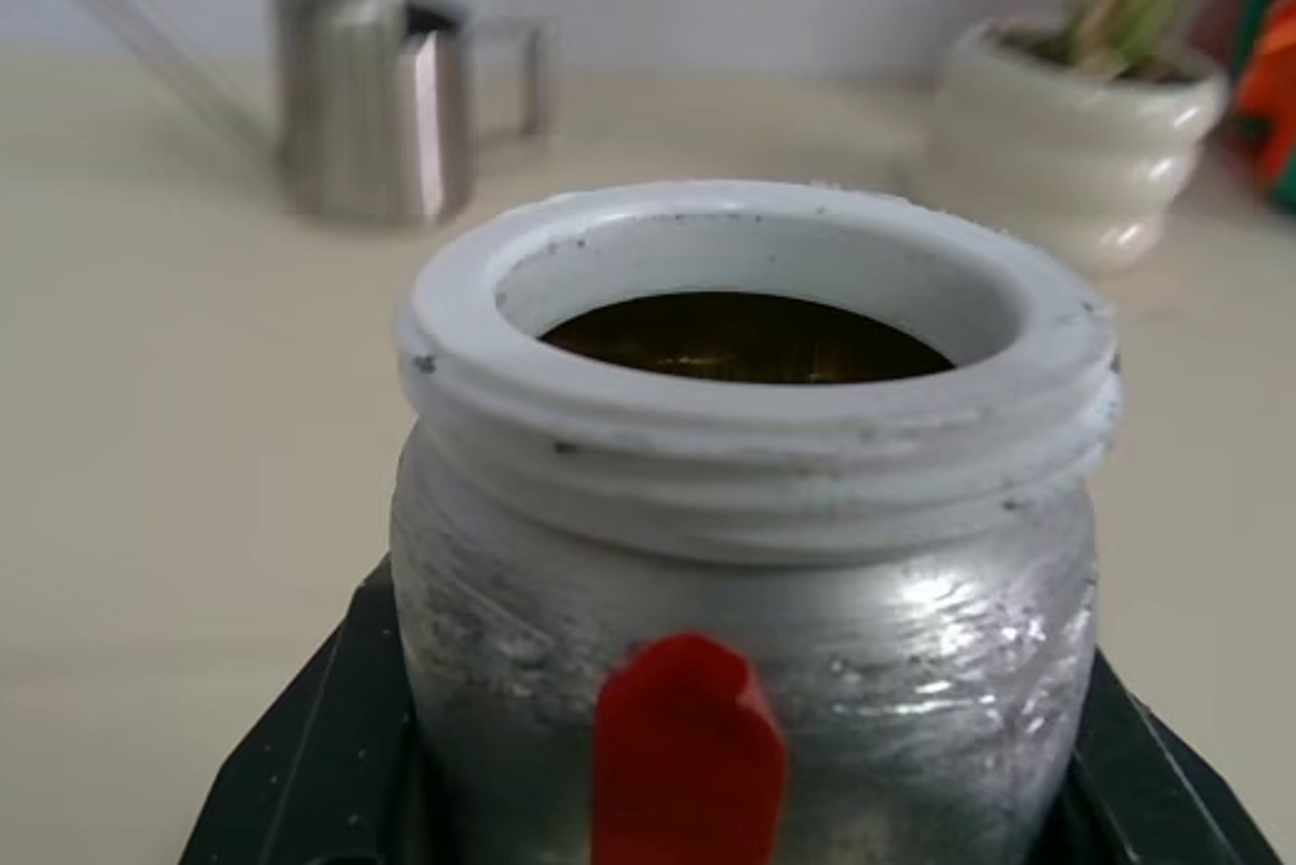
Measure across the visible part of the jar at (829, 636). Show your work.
Real span ≈ 4.4 cm
Opposite edges: (405, 636), (1092, 636)
Apparent span = 1092 − 405 = 687 px
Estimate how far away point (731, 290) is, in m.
0.074
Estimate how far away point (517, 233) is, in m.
0.068
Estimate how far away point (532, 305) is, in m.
0.067
